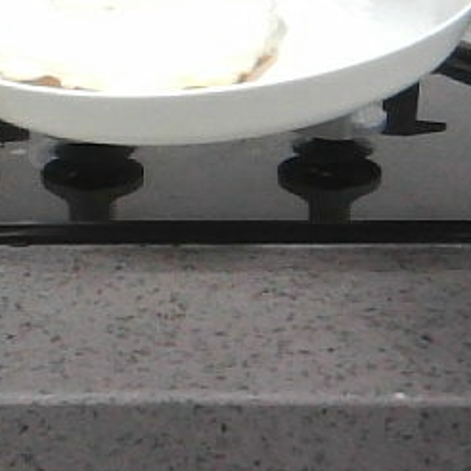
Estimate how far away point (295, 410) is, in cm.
23.3
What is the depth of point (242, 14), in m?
0.55
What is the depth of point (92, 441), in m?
0.24
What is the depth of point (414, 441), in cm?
23.6
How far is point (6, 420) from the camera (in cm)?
23.5
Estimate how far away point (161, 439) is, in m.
0.24
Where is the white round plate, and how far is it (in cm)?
(180, 20), 56.1 cm
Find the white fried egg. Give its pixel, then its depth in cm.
(89, 25), 53.5 cm
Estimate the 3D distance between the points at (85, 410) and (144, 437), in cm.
1.6
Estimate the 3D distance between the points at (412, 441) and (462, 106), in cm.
63.1
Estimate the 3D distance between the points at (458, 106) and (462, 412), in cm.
62.8
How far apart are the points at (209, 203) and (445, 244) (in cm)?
56.0
